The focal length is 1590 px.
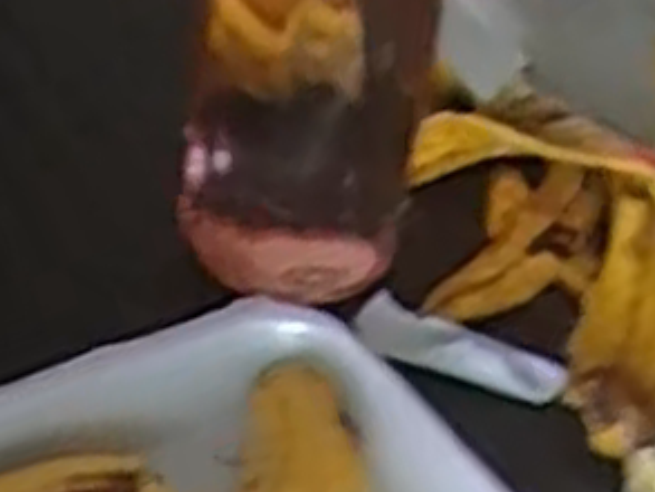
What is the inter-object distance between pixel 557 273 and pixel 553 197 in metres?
0.03

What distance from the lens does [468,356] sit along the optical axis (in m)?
0.42

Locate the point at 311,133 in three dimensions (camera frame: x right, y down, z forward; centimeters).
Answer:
(-0.4, -3.1, 44.1)

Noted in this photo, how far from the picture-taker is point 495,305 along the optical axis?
1.466ft

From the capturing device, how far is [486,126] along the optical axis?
45.7 centimetres

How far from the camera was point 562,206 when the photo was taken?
1.540ft

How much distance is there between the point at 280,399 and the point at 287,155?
0.10 meters

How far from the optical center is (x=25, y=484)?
339 millimetres

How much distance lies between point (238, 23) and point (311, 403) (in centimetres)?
11.5

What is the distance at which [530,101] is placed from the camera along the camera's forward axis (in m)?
0.47

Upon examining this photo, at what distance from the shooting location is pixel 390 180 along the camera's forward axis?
439 millimetres

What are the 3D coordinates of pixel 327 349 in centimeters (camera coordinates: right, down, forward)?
(0.0, 2.6, 39.1)

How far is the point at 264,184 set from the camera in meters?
0.45

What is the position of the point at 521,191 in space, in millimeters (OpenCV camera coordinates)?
(57, -16, 473)

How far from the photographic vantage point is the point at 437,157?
469 millimetres

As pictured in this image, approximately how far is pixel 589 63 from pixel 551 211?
0.06m
